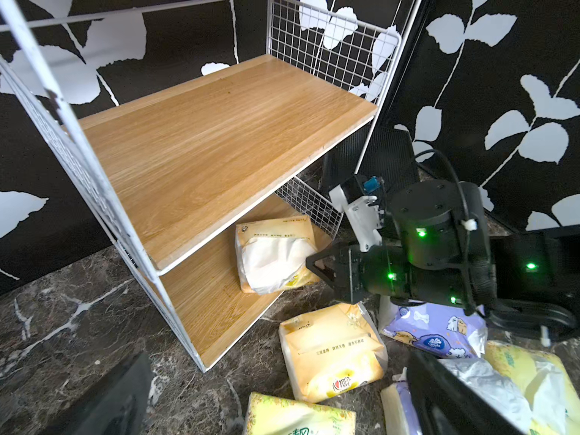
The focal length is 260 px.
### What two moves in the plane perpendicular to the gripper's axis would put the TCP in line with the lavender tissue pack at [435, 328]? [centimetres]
21.4 cm to the right; 19.9 cm down

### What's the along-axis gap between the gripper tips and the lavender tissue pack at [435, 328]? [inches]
approximately 7.6 in

